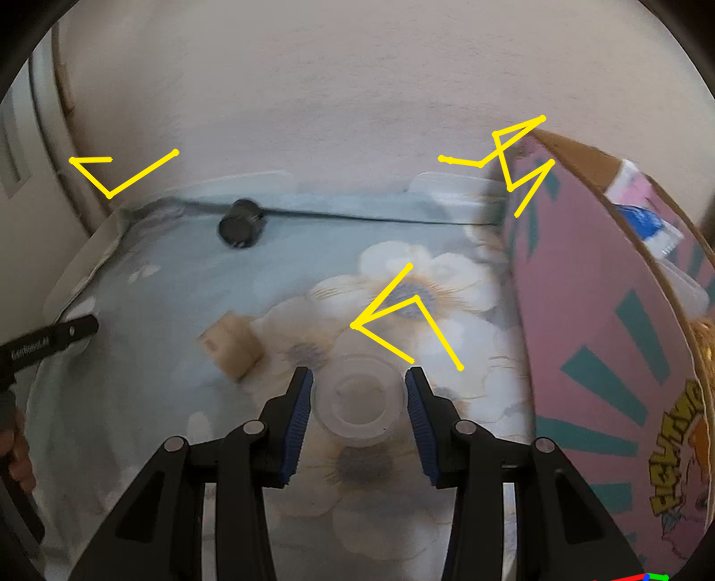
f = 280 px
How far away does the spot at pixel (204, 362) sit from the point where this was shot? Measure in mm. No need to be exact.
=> 151 mm
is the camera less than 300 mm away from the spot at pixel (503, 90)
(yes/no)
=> yes
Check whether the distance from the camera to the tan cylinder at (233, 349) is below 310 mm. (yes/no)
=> yes
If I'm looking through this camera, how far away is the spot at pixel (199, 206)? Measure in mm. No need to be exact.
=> 239 mm
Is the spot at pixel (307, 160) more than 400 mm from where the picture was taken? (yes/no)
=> no
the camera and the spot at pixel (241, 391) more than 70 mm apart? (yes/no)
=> yes
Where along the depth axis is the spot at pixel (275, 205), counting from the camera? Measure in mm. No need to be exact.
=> 250 mm
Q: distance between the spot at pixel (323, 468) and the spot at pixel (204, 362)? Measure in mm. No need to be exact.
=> 99 mm
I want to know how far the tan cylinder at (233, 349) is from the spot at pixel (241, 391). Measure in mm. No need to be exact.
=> 26 mm
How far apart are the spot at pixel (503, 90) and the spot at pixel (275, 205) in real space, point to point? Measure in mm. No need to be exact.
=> 233 mm
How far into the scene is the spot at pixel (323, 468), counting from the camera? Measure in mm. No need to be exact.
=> 113 mm
